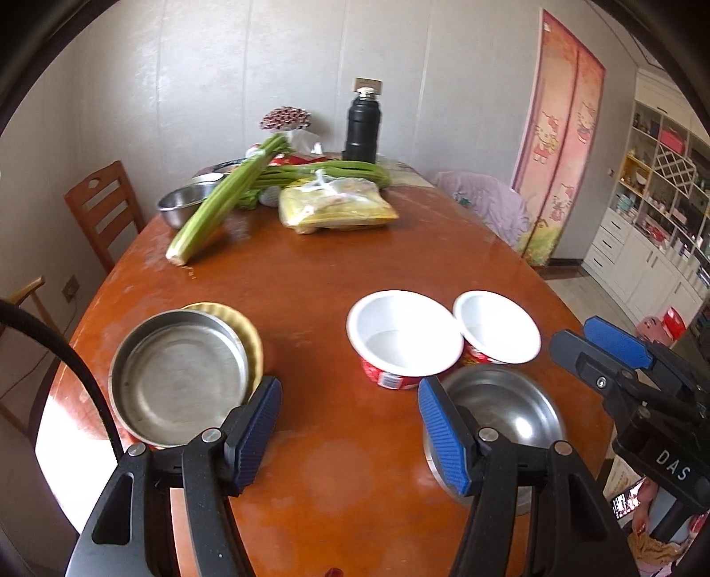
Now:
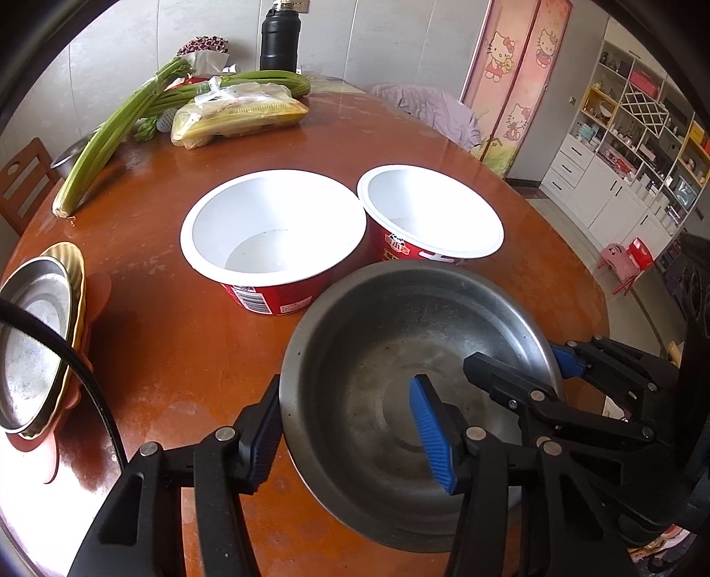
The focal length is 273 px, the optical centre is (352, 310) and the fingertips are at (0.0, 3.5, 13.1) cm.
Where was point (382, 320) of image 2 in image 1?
[464, 398]
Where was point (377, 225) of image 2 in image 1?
[466, 342]
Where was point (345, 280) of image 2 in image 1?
[449, 376]
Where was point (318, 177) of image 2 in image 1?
[428, 301]
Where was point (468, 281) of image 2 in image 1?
[515, 378]
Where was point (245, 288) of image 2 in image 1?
[392, 374]
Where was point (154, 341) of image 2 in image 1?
[309, 396]
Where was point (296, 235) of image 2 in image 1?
[410, 337]
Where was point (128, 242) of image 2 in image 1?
[265, 313]
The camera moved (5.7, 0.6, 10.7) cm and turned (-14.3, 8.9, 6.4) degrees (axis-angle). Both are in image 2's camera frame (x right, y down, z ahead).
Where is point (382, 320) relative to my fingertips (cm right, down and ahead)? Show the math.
Match in image 1: (464, 398)
Lens distortion: too large to triangulate
Estimated depth ≈ 15.2 cm
Right of the camera = (x − centre x) × depth ÷ focal length = (382 − 352) × 15.2 ÷ 273 = 1.7 cm
Down from the camera = (y − centre y) × depth ÷ focal length = (320 − 310) × 15.2 ÷ 273 = 0.6 cm
From the fingertips = (right, down, depth) − fingertips = (1.7, 0.6, 15.2) − (0.0, 3.5, 13.1) = (1.7, -2.9, 2.1) cm
Would closing now pinch that exact spot? no
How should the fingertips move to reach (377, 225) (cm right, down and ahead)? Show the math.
Match in image 1: (466, 342)
Lens distortion: too large to triangulate
Estimated depth ≈ 16.6 cm
Right of the camera ≈ 1.6 cm
Down from the camera ≈ -5.3 cm
From the fingertips = (right, down, depth) − fingertips = (1.6, -5.3, 16.6) − (0.0, 3.5, 13.1) = (1.6, -8.8, 3.5) cm
Would closing now pinch that exact spot? no
